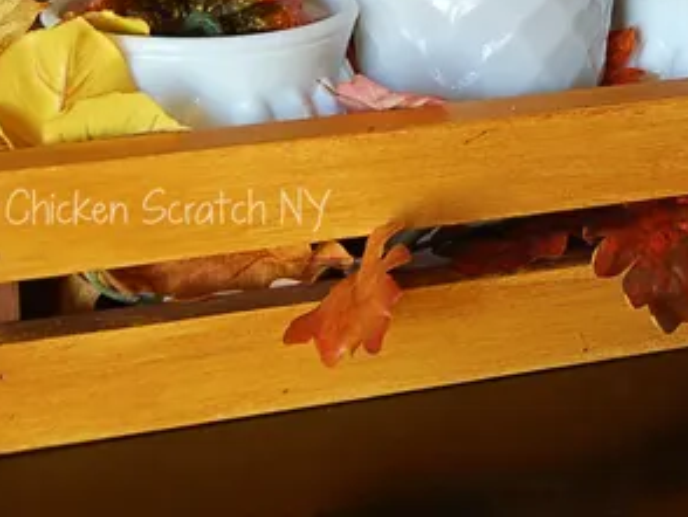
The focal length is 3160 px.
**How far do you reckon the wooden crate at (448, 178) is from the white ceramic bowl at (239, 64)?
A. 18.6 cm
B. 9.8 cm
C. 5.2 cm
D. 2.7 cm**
B.

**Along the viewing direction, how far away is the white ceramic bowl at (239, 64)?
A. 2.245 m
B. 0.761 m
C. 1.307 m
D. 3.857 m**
C.

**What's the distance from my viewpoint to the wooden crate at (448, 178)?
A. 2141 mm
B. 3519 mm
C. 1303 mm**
C.

